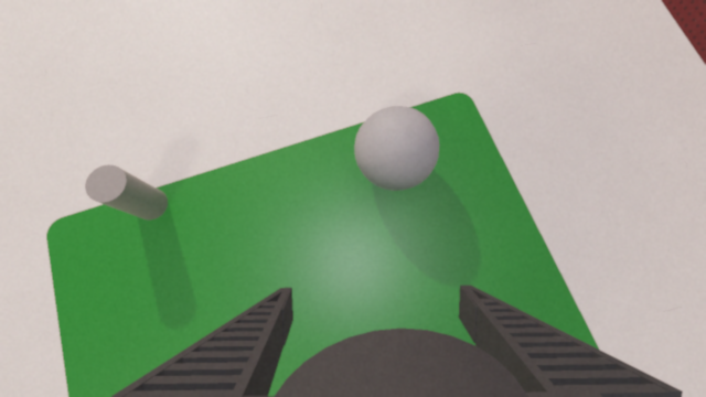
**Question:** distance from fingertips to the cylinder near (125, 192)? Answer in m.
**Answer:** 0.16

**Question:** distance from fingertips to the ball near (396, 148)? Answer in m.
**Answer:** 0.09

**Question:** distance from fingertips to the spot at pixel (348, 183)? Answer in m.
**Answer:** 0.12

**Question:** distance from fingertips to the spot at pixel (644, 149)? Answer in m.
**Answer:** 0.26

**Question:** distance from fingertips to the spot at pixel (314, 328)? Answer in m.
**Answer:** 0.09

